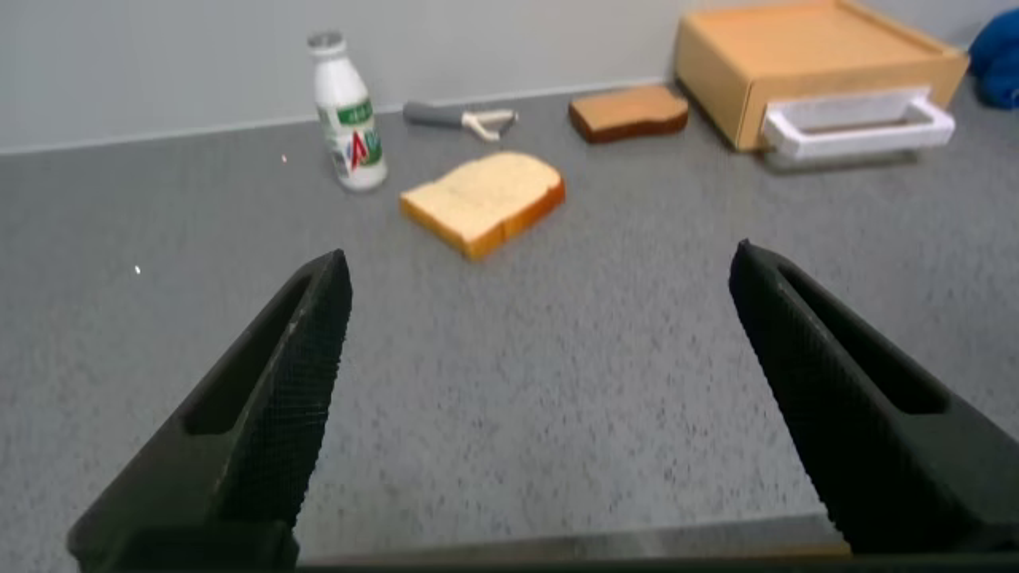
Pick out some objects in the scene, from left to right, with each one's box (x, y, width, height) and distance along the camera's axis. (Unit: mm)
white plastic bottle: [307, 32, 80, 159], 465 mm
bread slice: [400, 153, 165, 108], 451 mm
gray peeler: [403, 102, 114, 40], 602 mm
bread slice: [568, 86, 120, 57], 556 mm
wooden box: [675, 0, 293, 151], 492 mm

